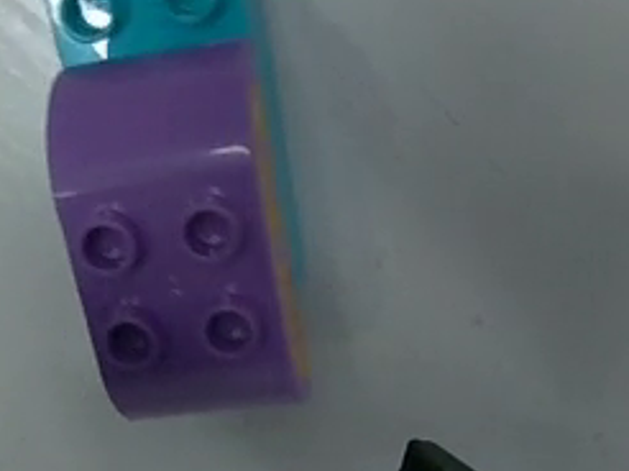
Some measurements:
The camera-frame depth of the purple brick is 6 inches.
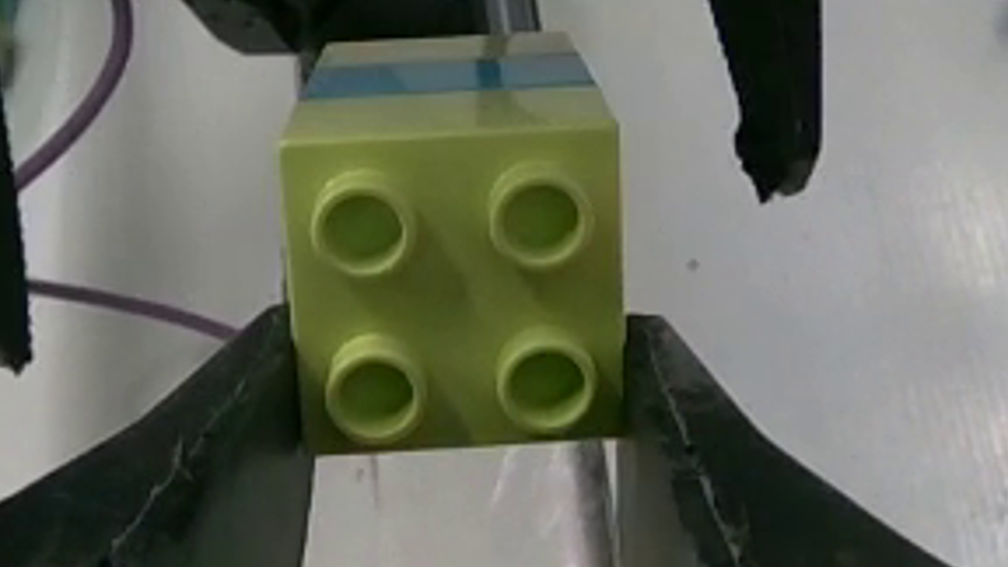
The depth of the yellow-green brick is 5 inches.
